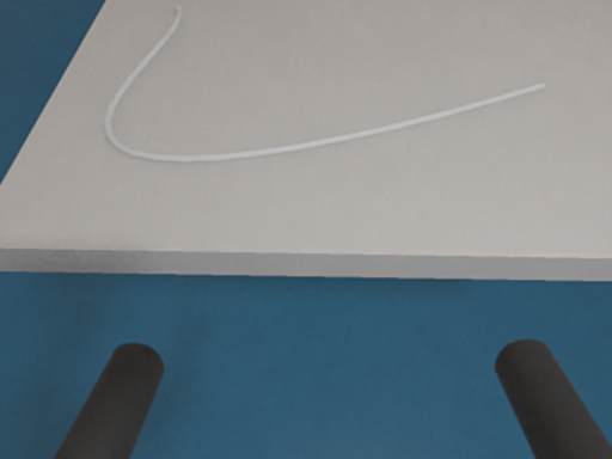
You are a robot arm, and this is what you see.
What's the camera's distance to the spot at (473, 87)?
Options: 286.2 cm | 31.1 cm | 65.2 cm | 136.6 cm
31.1 cm
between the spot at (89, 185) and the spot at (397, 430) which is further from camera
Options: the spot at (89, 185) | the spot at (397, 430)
the spot at (397, 430)
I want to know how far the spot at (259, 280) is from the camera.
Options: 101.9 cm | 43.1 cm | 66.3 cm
101.9 cm
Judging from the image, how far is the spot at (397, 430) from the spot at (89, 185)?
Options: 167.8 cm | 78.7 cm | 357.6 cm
78.7 cm
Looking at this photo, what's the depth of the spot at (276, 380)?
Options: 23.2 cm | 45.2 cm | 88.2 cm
88.2 cm
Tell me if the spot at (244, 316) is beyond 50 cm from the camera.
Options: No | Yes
Yes
